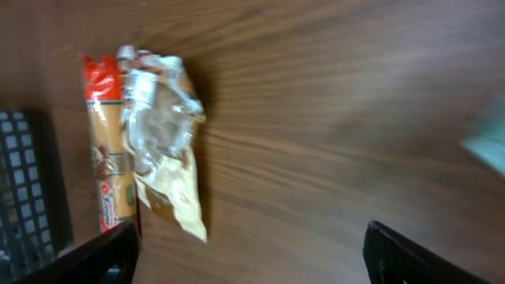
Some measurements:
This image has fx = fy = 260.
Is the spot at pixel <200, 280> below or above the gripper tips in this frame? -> In the frame, the spot at pixel <200, 280> is below the gripper tips.
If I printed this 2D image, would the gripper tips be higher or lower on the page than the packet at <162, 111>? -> In the 2D image, the gripper tips appear lower than the packet at <162, 111>.
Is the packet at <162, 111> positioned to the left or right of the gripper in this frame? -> To grasp the packet at <162, 111>, the jaws have to slide left.
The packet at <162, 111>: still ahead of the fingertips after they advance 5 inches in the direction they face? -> yes
